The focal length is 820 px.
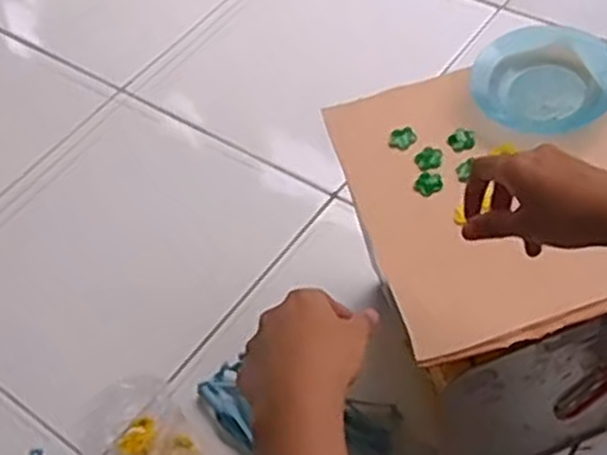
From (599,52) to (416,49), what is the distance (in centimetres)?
54.1

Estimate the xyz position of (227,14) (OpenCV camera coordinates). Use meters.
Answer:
(-0.115, -0.333, 1.292)

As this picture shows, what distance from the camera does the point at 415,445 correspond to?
0.793 metres

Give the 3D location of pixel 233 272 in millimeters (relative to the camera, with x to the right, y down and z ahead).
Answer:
(-77, 50, 956)

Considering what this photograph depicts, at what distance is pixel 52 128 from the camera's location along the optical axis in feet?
5.168

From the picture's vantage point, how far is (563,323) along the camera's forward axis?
0.569 meters

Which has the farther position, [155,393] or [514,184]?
[155,393]

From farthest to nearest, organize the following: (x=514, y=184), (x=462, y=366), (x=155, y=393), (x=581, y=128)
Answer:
(x=155, y=393), (x=581, y=128), (x=462, y=366), (x=514, y=184)

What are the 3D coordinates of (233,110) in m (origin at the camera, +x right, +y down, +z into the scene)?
(-0.110, -0.191, 1.347)

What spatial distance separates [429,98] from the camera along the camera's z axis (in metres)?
0.718

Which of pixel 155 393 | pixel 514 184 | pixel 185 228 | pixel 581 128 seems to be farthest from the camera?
pixel 185 228

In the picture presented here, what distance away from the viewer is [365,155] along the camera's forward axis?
2.294 feet

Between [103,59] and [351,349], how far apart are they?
1351 mm

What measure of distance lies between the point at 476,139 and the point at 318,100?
25.48 inches

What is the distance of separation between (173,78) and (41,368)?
560mm

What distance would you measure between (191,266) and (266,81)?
44.3 centimetres

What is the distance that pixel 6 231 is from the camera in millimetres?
1040

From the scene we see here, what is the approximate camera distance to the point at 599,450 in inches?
29.43

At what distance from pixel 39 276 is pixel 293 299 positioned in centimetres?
62.0

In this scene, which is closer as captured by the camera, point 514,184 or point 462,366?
point 514,184

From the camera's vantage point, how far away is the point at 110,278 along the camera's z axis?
0.999m

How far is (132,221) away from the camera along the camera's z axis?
1022mm
